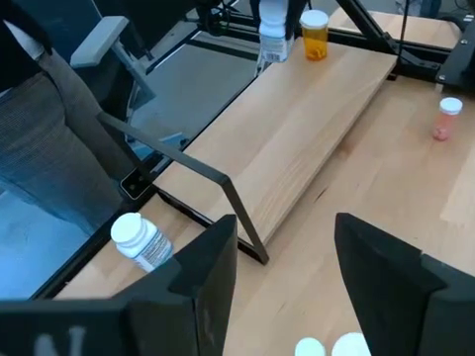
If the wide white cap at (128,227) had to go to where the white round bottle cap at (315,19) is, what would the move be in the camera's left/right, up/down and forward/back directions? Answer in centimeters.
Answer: 24.9 to the right, 32.2 up, 14.8 forward
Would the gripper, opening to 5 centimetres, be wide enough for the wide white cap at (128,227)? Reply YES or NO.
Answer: YES
